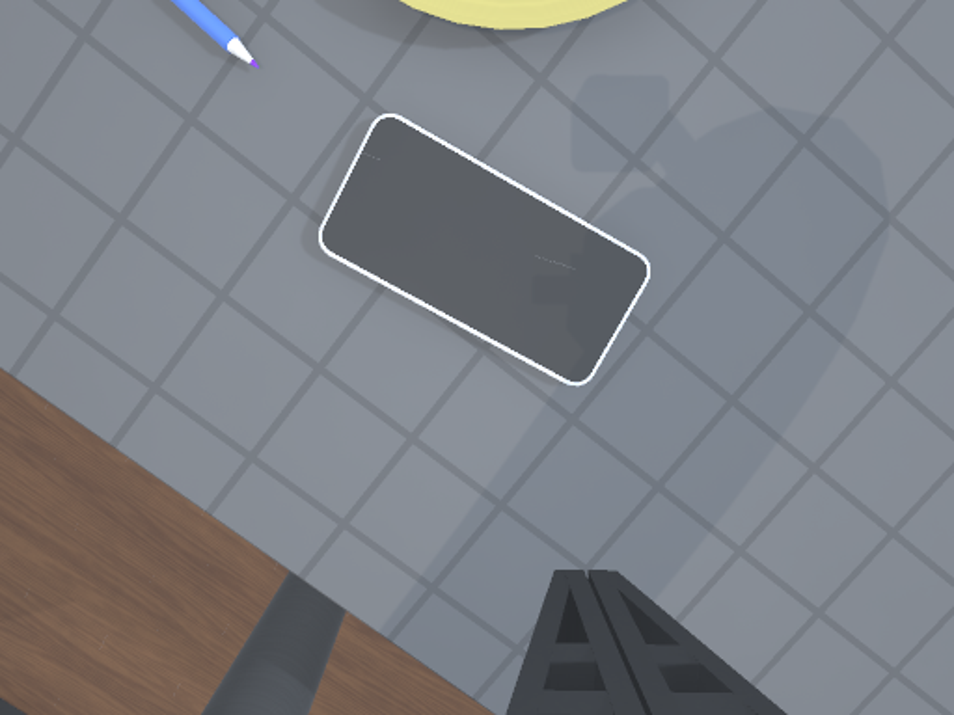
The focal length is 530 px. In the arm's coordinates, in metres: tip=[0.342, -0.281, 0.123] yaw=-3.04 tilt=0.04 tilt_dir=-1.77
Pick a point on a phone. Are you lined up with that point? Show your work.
Phone: pixel (481, 250)
Going straight down, the gripper lands at: (506, 399)
Offset right in the picture ≈ -0.015 m
Offset up in the picture ≈ 0.072 m
Picture right, in the arm's axes = (cos(yaw), sin(yaw)) = (cos(-3.04), sin(-3.04)) = (-0.995, -0.101)
Picture up, in the arm's axes = (-sin(yaw), cos(yaw)) = (0.101, -0.995)
Move = offset right × picture right + offset up × picture up = -0.015 × (-0.995, -0.101) + 0.072 × (0.101, -0.995) = (0.022, -0.070) m
New position = tip + move = (0.342, -0.281) + (0.022, -0.070) = (0.364, -0.351) m
Distance to move = √(0.022² + (-0.070)²) = 0.073 m
Lined up (within 0.02 m)? 0.073 ≥ 0.02, so no
